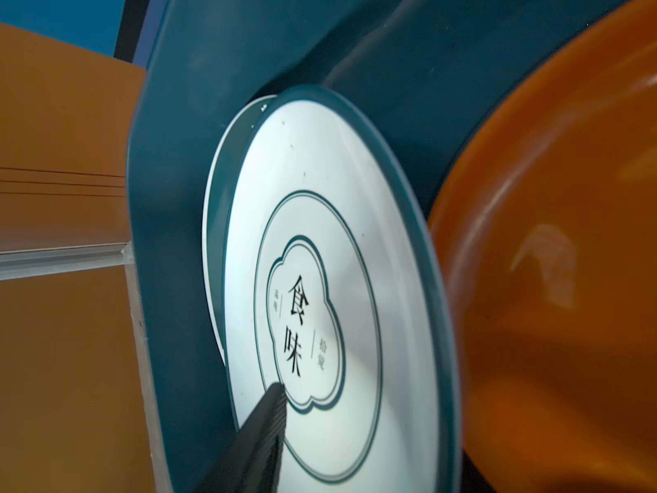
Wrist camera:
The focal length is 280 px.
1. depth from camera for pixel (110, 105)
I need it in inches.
Measured from the camera, pixel (110, 105) is 9.3 inches away.
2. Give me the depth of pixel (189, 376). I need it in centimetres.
Measured from the camera, pixel (189, 376) is 21.2 centimetres away.
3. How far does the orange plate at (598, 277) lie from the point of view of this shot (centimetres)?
Looking through the camera, the orange plate at (598, 277) is about 7.3 centimetres away.
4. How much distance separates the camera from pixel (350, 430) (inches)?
The depth of pixel (350, 430) is 4.2 inches.
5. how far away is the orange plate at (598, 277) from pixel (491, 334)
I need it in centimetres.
The actual distance between pixel (491, 334) and the orange plate at (598, 277) is close to 3.3 centimetres.
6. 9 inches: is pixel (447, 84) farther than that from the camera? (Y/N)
N
